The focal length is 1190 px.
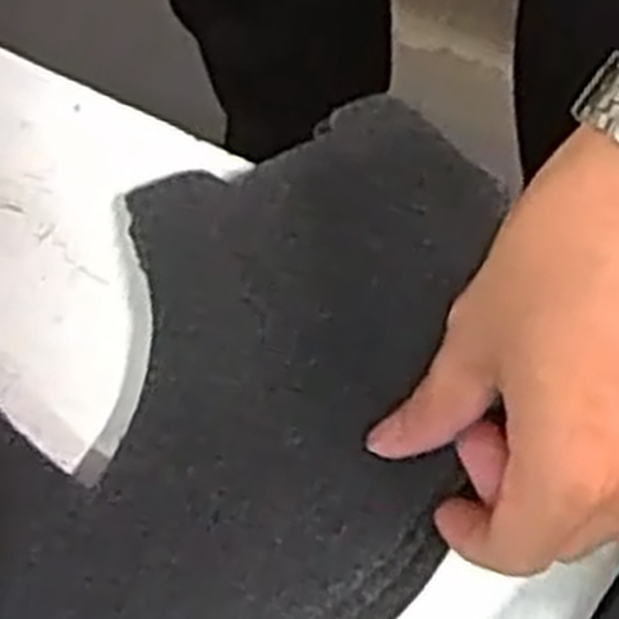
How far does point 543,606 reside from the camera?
0.393 m

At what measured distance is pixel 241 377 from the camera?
40.1 centimetres

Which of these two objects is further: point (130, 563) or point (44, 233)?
point (44, 233)

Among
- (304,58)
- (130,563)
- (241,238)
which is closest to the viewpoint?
(130,563)

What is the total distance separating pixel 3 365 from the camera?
16.20 inches

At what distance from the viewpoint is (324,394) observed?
1.315ft

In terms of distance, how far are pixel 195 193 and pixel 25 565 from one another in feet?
0.467

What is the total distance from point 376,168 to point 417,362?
0.256 feet

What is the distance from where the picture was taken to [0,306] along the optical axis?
421 mm

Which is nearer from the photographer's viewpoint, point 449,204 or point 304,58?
point 449,204

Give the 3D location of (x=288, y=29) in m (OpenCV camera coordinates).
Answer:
(-0.014, -0.174, 0.758)

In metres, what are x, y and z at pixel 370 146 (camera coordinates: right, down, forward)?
(0.022, -0.059, 0.444)

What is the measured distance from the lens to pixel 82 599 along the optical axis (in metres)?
0.368

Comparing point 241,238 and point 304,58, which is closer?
point 241,238

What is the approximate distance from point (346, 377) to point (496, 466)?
0.058 meters

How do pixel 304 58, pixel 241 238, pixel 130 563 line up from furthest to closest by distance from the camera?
pixel 304 58 → pixel 241 238 → pixel 130 563

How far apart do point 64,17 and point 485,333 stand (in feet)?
3.223

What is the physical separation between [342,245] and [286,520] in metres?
0.102

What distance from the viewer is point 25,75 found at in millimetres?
456

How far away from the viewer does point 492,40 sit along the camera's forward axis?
1216mm

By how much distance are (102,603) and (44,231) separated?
0.140 meters

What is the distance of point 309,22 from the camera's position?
0.758m

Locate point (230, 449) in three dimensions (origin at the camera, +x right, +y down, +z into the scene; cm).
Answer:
(-2.6, 4.6, 39.1)
